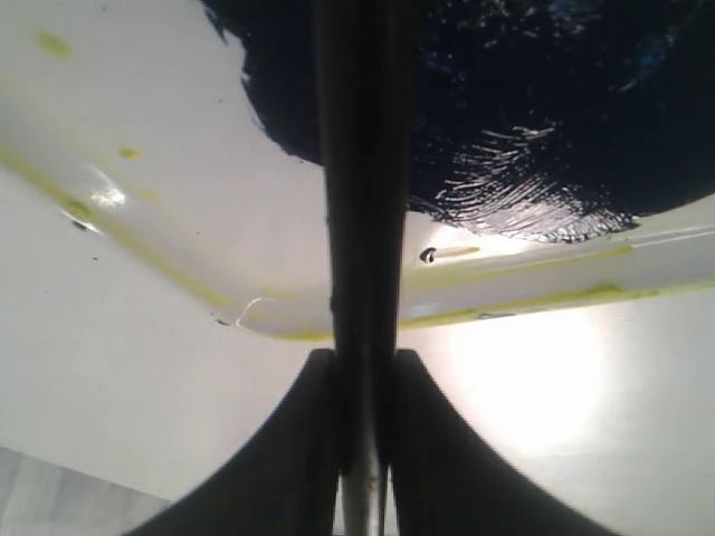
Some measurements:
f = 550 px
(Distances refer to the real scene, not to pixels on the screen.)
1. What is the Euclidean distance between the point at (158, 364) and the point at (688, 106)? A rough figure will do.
Approximately 26 cm.
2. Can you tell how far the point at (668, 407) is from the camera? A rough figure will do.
Approximately 27 cm.
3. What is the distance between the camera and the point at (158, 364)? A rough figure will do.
Approximately 29 cm.
